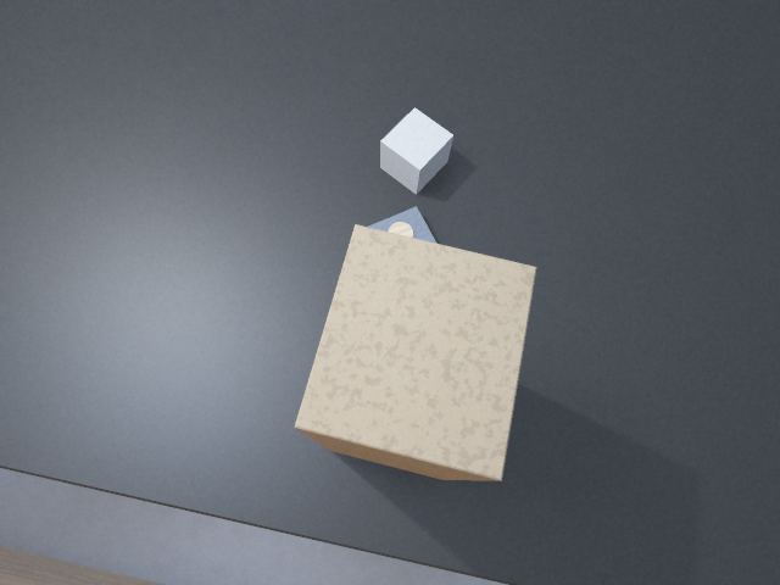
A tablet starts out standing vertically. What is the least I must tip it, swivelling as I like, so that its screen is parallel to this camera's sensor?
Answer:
70 deg
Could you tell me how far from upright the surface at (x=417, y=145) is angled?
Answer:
90 deg
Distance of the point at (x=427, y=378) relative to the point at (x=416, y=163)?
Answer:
28.7 cm
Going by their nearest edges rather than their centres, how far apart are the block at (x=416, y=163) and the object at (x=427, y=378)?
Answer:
15.1 cm
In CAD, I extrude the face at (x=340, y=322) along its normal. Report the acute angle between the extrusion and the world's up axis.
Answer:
0 deg
